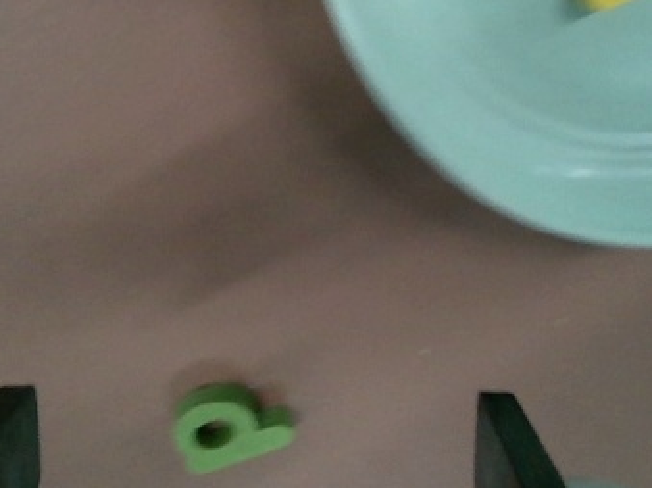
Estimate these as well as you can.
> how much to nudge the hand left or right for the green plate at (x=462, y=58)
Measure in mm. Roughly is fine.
right by 47
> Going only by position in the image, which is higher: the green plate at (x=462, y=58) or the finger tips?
the green plate at (x=462, y=58)
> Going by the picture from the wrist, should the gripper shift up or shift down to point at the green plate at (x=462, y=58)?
up
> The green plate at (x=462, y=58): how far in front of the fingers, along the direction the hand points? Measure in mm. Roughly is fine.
25
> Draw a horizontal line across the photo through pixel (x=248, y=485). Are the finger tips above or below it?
above
